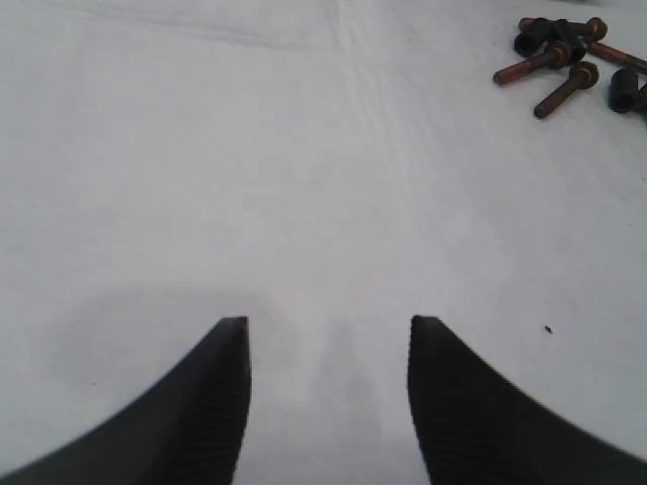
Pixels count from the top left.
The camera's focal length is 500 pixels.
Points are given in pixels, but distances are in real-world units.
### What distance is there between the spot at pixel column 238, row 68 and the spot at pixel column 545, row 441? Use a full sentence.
Measured point to point, the spot at pixel column 238, row 68 and the spot at pixel column 545, row 441 are 26.0 cm apart.

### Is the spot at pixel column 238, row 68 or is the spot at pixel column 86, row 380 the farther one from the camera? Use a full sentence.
Comparing how far the spot at pixel column 238, row 68 and the spot at pixel column 86, row 380 are from the camera, the farther is the spot at pixel column 238, row 68.

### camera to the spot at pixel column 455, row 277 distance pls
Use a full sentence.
The photo places the spot at pixel column 455, row 277 at a depth of 24.9 cm.

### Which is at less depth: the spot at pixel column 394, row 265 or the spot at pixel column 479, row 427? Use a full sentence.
The spot at pixel column 394, row 265 and the spot at pixel column 479, row 427 differ in depth, and the closer of them is the spot at pixel column 479, row 427.

